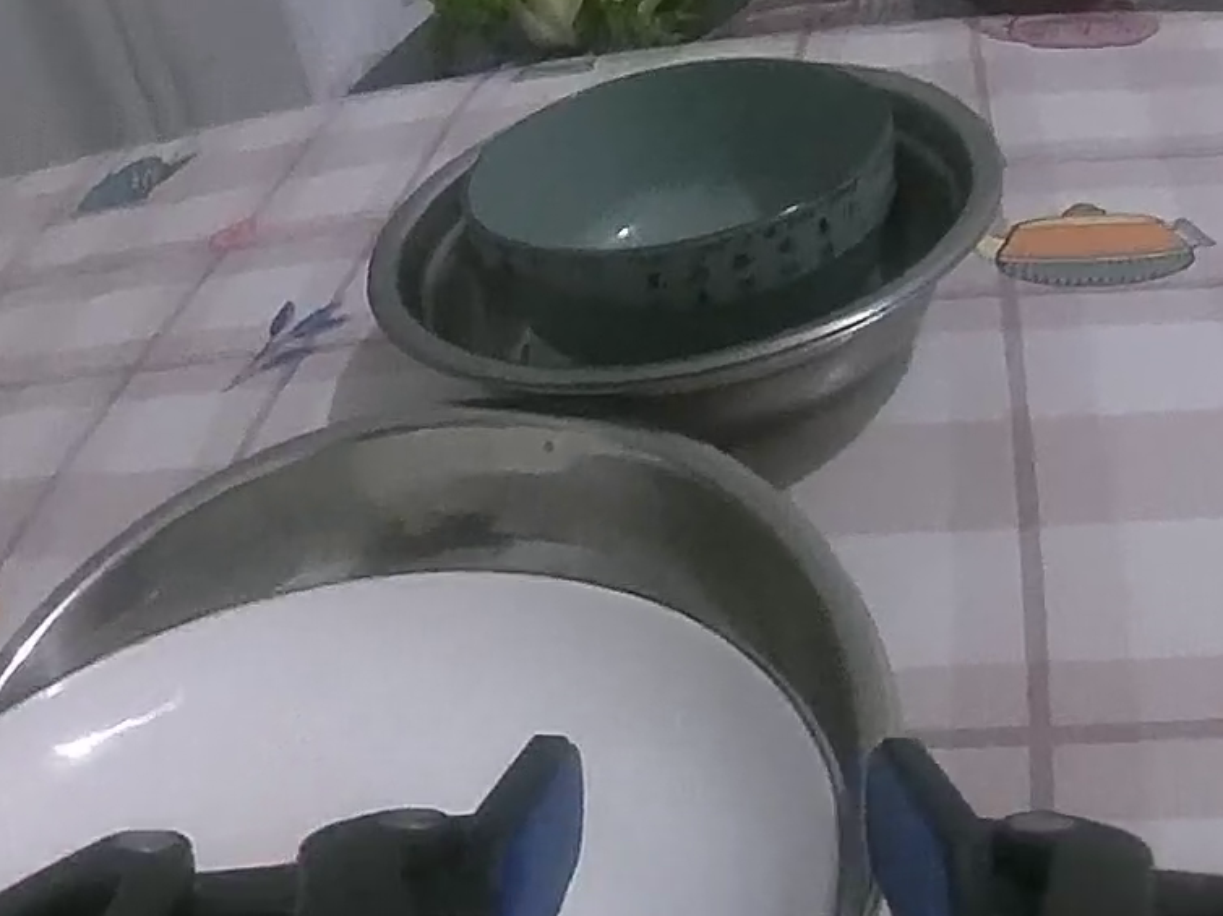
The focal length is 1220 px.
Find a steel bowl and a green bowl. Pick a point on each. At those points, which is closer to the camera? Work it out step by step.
Steel bowl: pixel (641, 513), depth ≈ 24.7 cm
Green bowl: pixel (678, 192), depth ≈ 36.1 cm
Compare the depths: 24.7 < 36.1
Closer: steel bowl
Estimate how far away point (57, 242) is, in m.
0.513
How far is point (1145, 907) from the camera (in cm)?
7.9
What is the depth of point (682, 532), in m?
0.243
